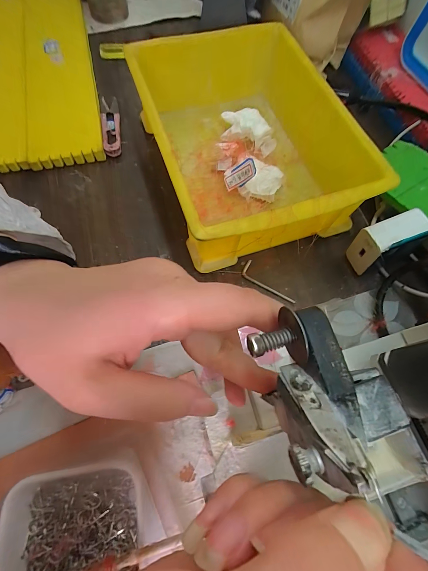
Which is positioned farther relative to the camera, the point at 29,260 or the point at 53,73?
the point at 53,73

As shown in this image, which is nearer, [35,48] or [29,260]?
[29,260]

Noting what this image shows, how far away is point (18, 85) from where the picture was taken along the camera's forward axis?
1.382 ft

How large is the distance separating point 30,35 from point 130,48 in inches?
8.89

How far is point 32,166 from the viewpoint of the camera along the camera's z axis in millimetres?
294

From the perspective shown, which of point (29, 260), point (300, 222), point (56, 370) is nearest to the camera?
point (56, 370)

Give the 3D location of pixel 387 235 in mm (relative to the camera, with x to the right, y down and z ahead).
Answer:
(145, -42, 226)

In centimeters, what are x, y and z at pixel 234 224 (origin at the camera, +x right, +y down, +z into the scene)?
(1.5, -4.5, 19.8)

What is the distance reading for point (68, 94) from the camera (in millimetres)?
353

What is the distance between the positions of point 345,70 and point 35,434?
0.54 m

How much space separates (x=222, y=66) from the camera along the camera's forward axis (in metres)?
0.30

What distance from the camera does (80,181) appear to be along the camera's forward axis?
0.990 feet

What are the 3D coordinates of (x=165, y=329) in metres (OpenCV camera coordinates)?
(-0.021, 0.019, 0.114)

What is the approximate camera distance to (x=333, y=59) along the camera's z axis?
1.270 feet

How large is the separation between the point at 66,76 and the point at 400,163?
40.1 centimetres

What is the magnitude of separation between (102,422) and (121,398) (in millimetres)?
119

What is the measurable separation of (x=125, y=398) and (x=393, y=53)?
1.706ft

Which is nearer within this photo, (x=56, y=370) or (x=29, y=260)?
(x=56, y=370)

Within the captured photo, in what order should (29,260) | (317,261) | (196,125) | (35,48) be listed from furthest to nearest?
1. (35,48)
2. (196,125)
3. (317,261)
4. (29,260)

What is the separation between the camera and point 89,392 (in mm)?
113

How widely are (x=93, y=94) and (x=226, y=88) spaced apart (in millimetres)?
160

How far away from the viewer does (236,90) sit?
341 millimetres

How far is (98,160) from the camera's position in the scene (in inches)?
12.20
